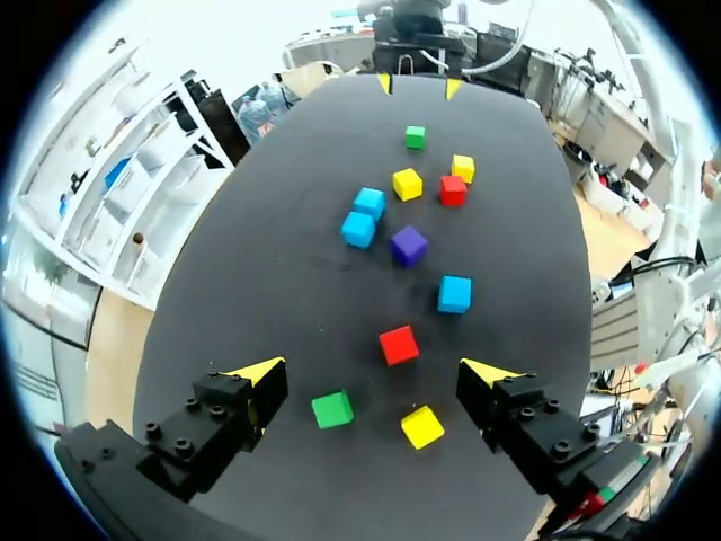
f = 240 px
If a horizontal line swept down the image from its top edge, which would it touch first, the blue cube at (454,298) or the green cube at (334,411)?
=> The blue cube
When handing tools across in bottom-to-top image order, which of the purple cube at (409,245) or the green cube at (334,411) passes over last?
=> The purple cube
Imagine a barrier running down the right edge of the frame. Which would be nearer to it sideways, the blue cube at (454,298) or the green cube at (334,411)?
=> The blue cube
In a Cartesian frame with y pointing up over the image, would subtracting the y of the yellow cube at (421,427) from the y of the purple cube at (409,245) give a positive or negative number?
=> Positive
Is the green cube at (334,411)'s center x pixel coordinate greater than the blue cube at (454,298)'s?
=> No
